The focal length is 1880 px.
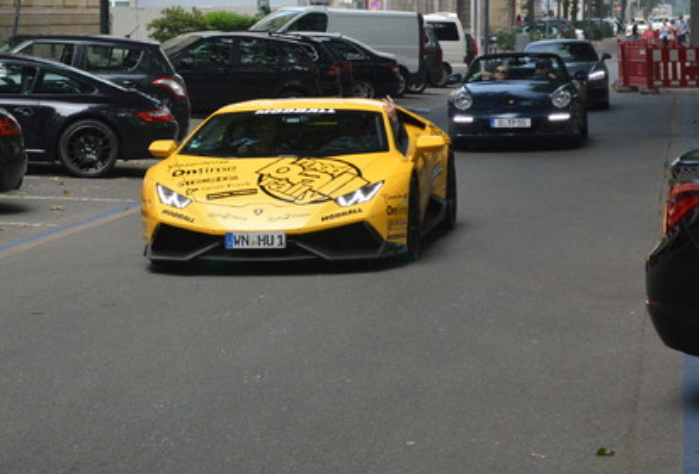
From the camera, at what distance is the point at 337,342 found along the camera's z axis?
10.0 m

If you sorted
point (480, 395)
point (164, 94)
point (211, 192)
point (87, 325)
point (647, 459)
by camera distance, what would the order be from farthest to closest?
point (164, 94)
point (211, 192)
point (87, 325)
point (480, 395)
point (647, 459)

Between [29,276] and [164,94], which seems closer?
[29,276]

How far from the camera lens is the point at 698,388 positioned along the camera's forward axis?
8.83 meters

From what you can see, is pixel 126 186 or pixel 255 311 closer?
pixel 255 311

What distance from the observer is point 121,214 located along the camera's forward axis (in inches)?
700

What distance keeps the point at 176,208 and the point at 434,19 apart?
49930 millimetres

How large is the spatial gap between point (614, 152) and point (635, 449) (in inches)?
741

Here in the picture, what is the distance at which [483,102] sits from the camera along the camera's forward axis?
26310 mm

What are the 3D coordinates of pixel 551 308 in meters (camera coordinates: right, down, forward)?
(1.21, 0.43, 11.32)

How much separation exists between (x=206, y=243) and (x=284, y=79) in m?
20.2

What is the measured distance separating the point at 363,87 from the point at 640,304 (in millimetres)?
29047

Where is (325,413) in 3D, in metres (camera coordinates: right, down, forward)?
(-0.10, 0.76, 8.09)

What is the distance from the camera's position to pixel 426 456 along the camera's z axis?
727 centimetres

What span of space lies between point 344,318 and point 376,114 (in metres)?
3.60

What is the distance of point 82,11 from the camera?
55192mm

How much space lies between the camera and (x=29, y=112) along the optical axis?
21.8 m

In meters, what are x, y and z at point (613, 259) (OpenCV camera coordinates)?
(1.93, 0.16, 13.82)

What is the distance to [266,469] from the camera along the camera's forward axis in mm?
7008

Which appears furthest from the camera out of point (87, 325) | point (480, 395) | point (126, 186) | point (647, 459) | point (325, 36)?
point (325, 36)

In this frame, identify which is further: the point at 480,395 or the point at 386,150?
the point at 386,150

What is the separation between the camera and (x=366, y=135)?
45.8 ft

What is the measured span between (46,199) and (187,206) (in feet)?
22.4
